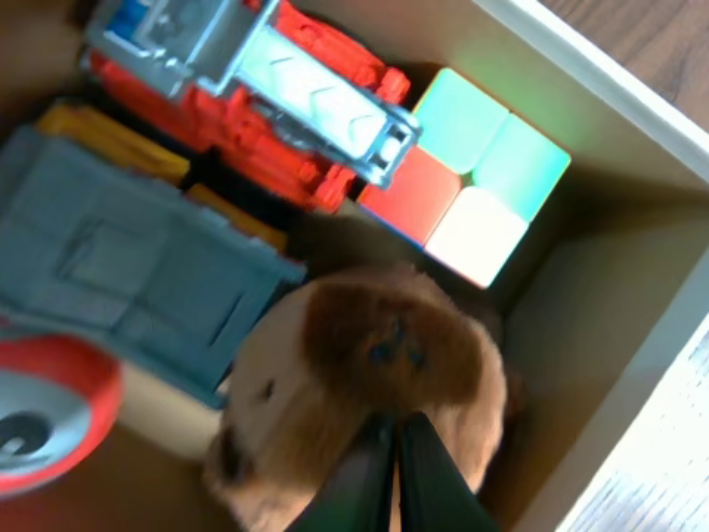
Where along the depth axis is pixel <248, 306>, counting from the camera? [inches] 5.1
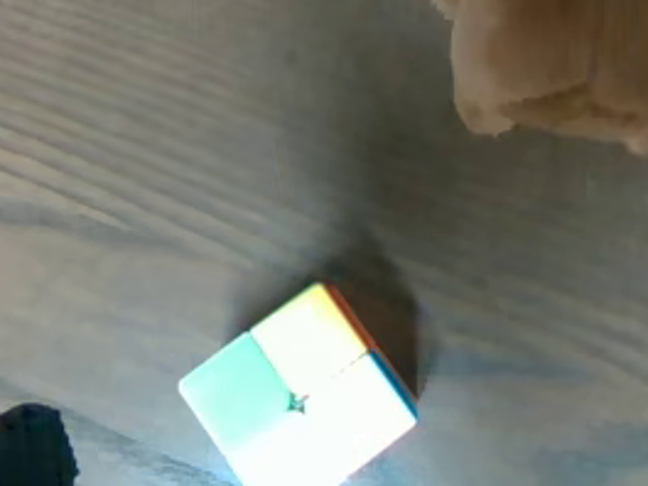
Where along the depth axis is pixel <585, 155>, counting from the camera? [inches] 11.0
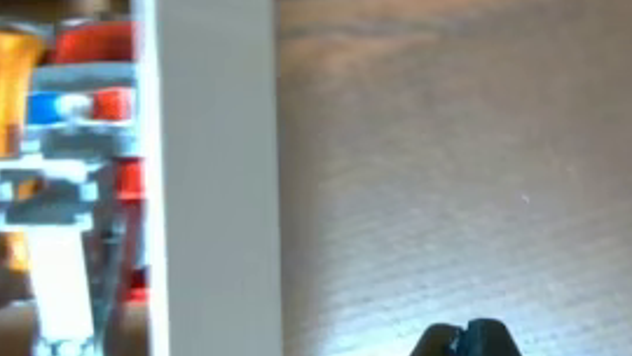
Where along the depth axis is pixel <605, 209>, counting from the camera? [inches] 10.6
